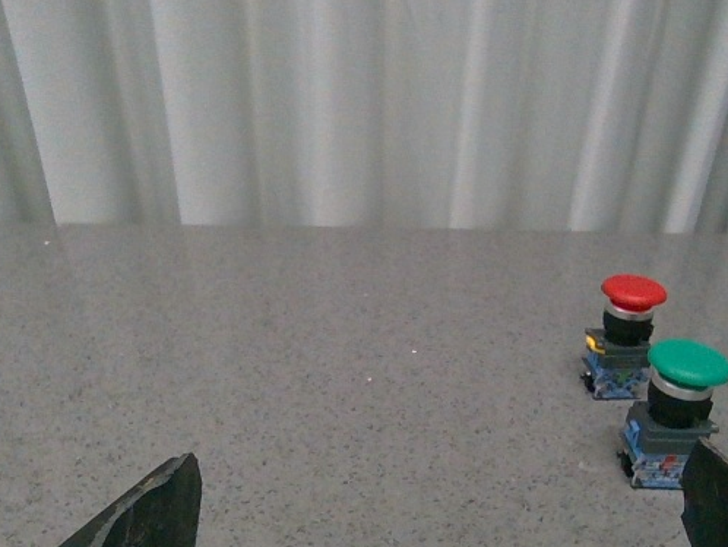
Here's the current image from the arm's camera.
The fingertips would draw even with the red button after a forward move of 24 centimetres.
With the gripper as reference, the red button sits to the right.
